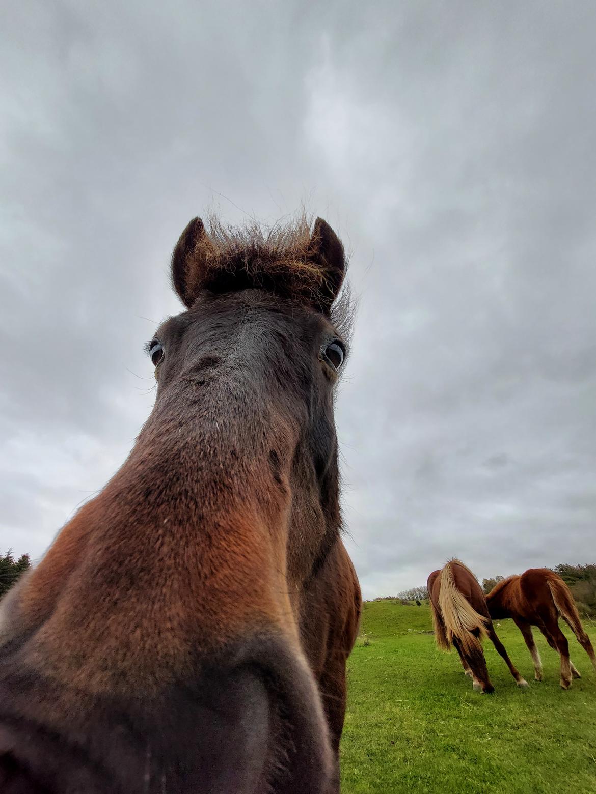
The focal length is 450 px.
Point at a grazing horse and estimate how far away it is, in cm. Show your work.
Position in the image: (465, 622)
Endpoints: (442, 568), (493, 690)
Apparent size = √((493 − 442)² + (690 − 568)²) = 132 px
Actual size ≈ 125.0 cm
Depth = focal length × actual size / apparent size = 450 × 125.0 / 132 = 426.1 cm
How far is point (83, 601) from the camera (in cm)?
86.7
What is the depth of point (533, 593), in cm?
462.1
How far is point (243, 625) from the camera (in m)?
0.87
